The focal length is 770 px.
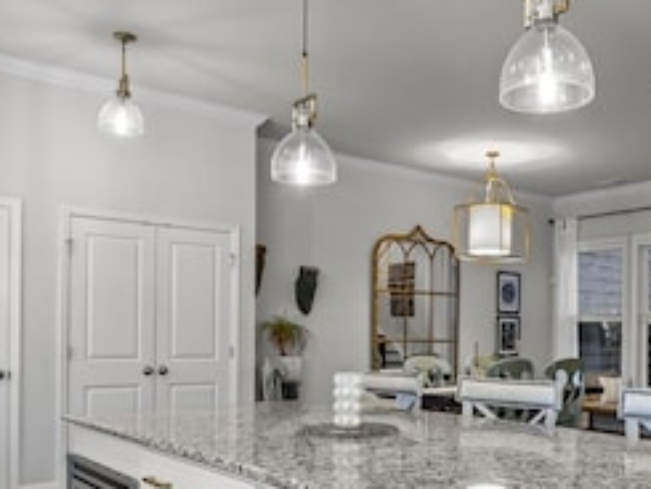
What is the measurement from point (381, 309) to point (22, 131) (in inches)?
138

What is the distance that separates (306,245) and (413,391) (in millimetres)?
3928

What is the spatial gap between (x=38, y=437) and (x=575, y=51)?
170 inches

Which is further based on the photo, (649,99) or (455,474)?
(649,99)

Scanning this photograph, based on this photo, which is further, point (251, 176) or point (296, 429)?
point (251, 176)

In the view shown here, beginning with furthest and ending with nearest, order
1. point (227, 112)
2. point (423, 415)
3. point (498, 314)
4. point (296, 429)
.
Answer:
point (498, 314)
point (227, 112)
point (423, 415)
point (296, 429)

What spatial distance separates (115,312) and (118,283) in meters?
0.20

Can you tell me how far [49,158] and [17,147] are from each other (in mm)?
188

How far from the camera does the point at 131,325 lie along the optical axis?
5.57 m

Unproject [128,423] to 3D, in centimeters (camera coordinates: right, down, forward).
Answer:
(-65, 62, 267)

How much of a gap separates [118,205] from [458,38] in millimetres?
2563

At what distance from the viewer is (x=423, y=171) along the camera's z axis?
25.9ft

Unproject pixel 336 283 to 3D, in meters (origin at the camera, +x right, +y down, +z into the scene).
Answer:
(0.14, 0.39, 7.24)

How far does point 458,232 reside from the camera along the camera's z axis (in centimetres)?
720

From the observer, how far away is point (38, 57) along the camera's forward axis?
17.2ft

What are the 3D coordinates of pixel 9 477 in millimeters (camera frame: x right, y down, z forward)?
(-1978, 1509, 5048)

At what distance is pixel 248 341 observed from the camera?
6.06 metres

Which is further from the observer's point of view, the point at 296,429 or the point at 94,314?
the point at 94,314

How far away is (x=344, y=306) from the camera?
727cm

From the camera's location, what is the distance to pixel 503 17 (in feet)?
14.0

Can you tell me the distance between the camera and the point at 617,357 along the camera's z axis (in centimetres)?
814

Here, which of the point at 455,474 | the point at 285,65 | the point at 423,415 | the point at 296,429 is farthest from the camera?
the point at 285,65

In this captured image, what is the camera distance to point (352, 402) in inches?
91.5
